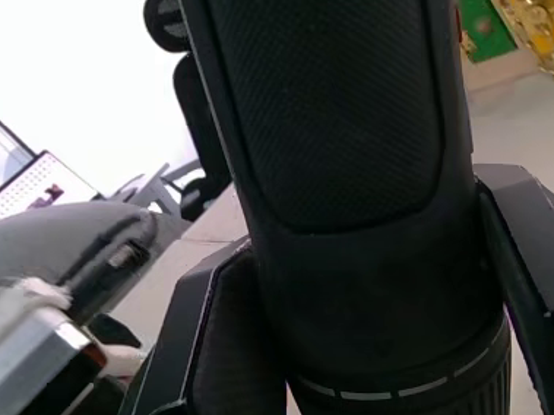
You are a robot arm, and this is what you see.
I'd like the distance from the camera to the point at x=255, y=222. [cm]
7.4 cm
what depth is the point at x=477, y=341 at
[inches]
3.0 in
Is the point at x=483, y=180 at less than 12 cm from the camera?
Yes
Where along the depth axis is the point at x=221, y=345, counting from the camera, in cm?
7.2 cm
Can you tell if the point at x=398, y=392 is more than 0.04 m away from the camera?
Yes
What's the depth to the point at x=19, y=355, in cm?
16.8 cm
